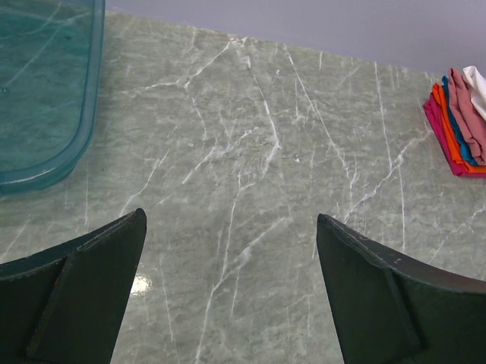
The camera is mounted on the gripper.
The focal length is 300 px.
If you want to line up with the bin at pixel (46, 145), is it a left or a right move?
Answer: Left, that's it.
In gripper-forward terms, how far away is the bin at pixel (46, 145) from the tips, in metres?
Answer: Still 0.198 metres.
